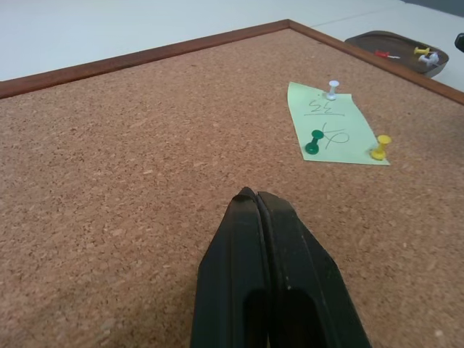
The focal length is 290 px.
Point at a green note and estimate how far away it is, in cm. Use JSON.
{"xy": [336, 132], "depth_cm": 18.1}
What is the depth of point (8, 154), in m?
0.144
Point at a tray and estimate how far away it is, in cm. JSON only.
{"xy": [376, 40], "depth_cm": 30.4}
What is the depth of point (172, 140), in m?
0.162
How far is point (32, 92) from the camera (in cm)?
18.5
